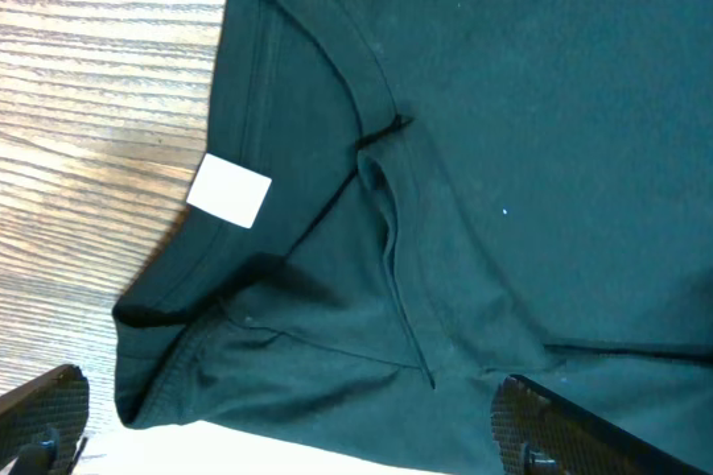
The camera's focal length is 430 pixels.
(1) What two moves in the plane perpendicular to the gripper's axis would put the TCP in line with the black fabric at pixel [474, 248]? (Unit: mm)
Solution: Right 101 millimeters, then down 38 millimeters.
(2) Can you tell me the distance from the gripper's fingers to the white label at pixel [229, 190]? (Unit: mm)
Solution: Around 138 millimeters.
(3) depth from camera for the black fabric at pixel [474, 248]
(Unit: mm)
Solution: Around 238 millimeters.
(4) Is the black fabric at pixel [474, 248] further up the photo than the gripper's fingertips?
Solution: Yes.
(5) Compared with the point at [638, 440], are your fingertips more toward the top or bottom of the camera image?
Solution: Top.
